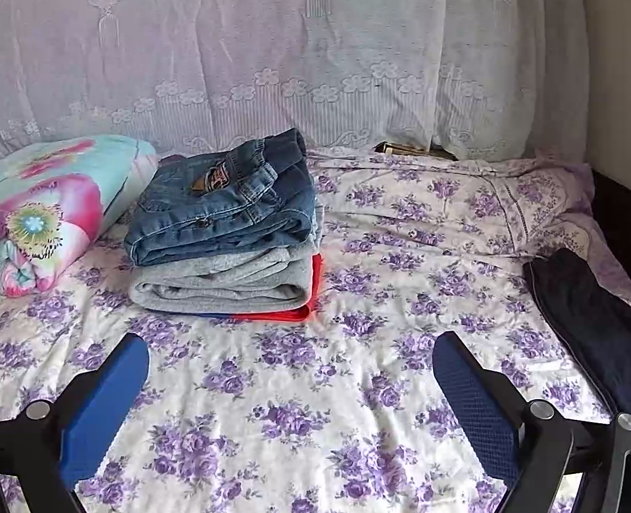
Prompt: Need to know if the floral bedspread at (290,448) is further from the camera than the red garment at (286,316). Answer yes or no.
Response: No.

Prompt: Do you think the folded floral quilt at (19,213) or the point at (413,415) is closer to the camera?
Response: I'd say the point at (413,415).

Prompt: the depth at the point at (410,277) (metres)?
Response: Estimated at 0.516 m.

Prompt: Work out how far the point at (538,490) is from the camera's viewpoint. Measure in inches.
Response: It's 1.8 in away.

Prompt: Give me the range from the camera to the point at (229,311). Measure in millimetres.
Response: Maybe 408 mm.

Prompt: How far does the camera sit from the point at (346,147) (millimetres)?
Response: I'd estimate 668 mm.

